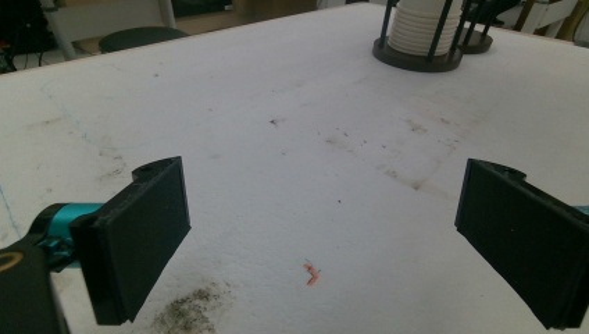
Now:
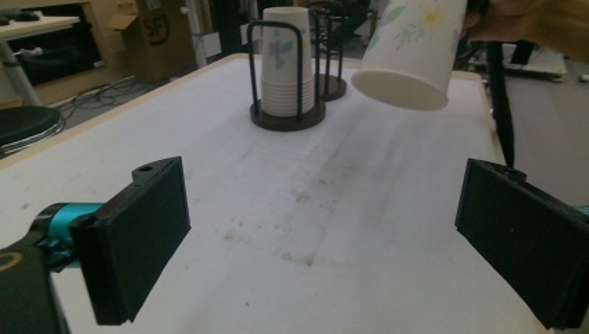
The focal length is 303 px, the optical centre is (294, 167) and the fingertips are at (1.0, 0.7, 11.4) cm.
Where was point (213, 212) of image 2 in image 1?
[318, 118]
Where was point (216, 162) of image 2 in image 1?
[329, 79]
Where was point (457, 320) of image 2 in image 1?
out of view
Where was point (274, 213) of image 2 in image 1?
[383, 134]
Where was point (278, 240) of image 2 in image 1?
[384, 157]
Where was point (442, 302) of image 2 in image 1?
out of view
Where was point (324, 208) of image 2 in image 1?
[443, 144]
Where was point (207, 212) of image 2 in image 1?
[313, 116]
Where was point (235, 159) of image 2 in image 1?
[350, 81]
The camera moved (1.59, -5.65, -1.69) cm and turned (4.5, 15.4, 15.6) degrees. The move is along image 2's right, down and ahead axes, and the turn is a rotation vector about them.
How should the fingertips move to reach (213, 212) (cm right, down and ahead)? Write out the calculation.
Same point in image 1: (318, 118)
Lens distortion: small
Without the rotation = (318, 118) rotated by (-4.5, -15.4, -15.6) degrees = (226, 148)
Disparity in y = 148 - 212 = -64 px
Pixels from centre = 148 - 167 = -19 px
Depth = (focal length * move down - pixels from centre * move ahead) / disparity = (303 * (-5.65) - (-19) * (-1.69)) / (-64) = (-1711.95 - 32.11) / (-64) = -1744.06 / (-64) = 27.3 cm
Right of the camera = (x - centre x) * depth / focal length = (213 - 294) * 27.3 / 303 = -7.3 cm
Down from the camera = (y - centre y) * depth / focal length = (212 - 167) * 27.3 / 303 = 4.1 cm
Offset = (right, down, depth) - fingertips = (-7.3, 4.1, 27.3) - (1.0, 0.7, 11.4) = (-8.3, 3.4, 15.9) cm
Is that point where the fingertips would close? no
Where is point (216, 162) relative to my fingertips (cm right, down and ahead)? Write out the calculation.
Same point in image 1: (329, 79)
Lens distortion: small
Without the rotation = (329, 79) rotated by (-4.5, -15.4, -15.6) degrees = (226, 108)
Disparity in y = 108 - 162 = -54 px
Pixels from centre = 108 - 167 = -59 px
Depth = (focal length * move down - pixels from centre * move ahead) / disparity = (303 * (-5.65) - (-59) * (-1.69)) / (-54) = (-1711.95 - 99.71) / (-54) = -1811.66 / (-54) = 33.5 cm
Right of the camera = (x - centre x) * depth / focal length = (216 - 294) * 33.5 / 303 = -8.6 cm
Down from the camera = (y - centre y) * depth / focal length = (162 - 167) * 33.5 / 303 = -0.6 cm
Offset = (right, down, depth) - fingertips = (-8.6, -0.6, 33.5) - (1.0, 0.7, 11.4) = (-9.6, -1.3, 22.1) cm
Is that point where the fingertips would close? no
